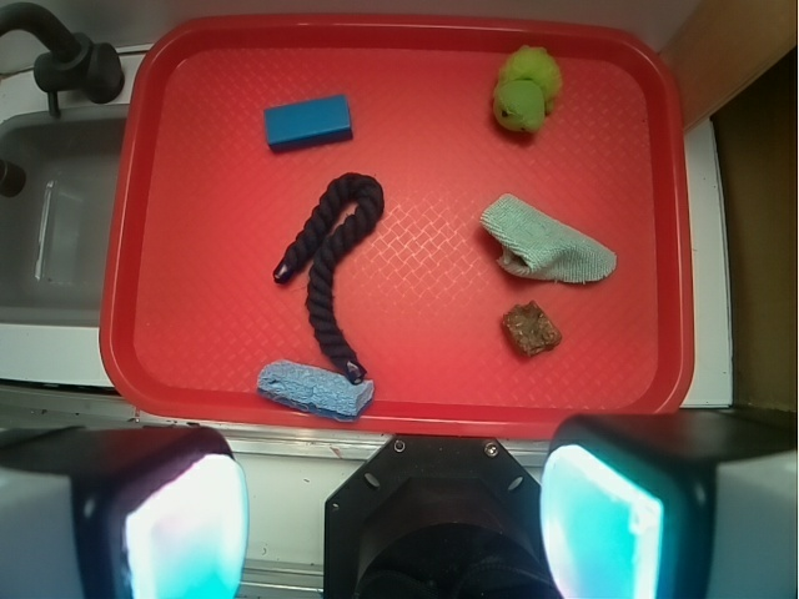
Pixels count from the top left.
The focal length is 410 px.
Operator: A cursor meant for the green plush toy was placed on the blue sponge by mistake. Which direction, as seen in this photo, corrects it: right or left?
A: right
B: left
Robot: A
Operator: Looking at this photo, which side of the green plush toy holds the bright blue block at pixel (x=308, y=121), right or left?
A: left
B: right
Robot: A
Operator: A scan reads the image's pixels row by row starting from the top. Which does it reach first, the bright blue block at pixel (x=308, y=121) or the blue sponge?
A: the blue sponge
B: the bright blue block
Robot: B
